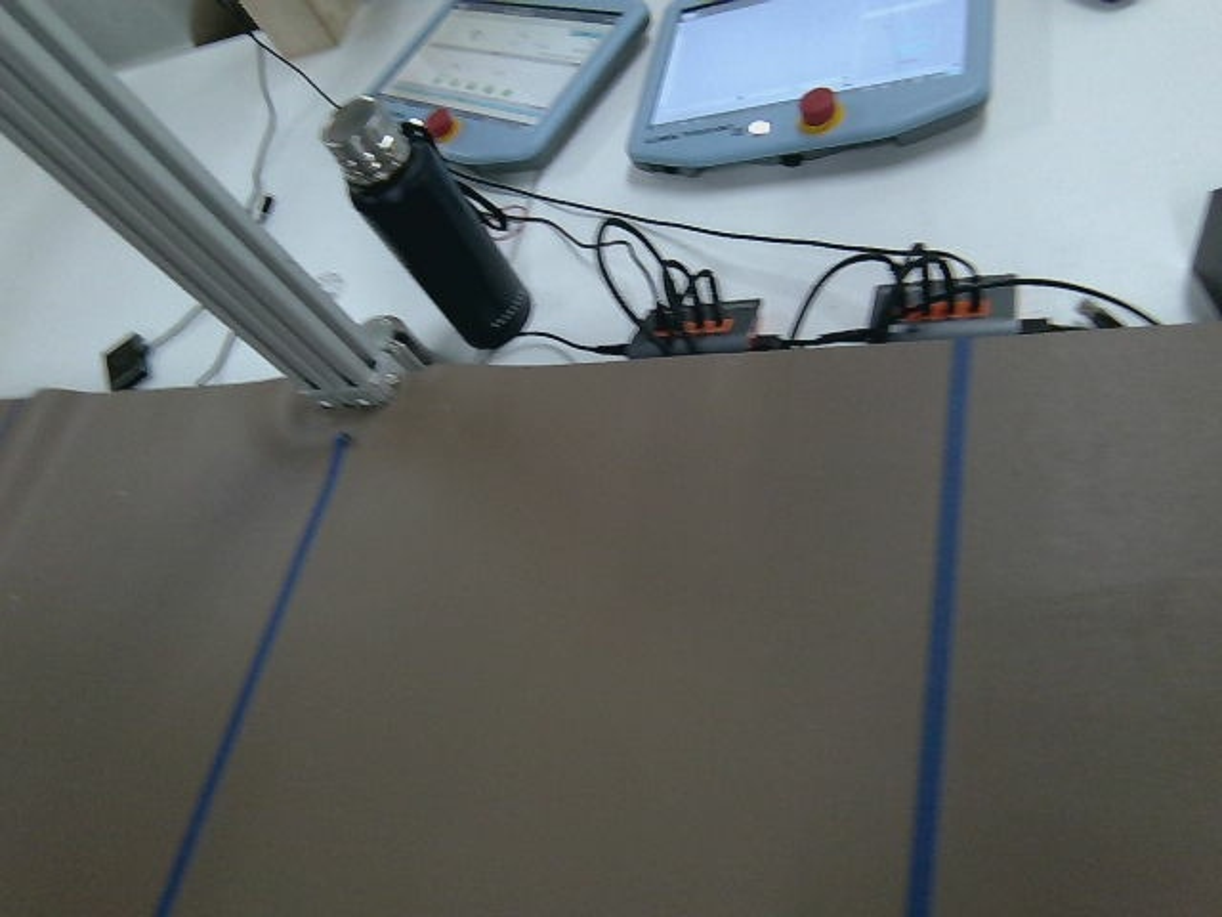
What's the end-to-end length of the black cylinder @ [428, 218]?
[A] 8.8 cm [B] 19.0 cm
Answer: [B]
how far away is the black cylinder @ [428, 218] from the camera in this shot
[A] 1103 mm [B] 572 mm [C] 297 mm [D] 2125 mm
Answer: [B]
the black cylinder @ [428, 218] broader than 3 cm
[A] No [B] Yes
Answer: [B]
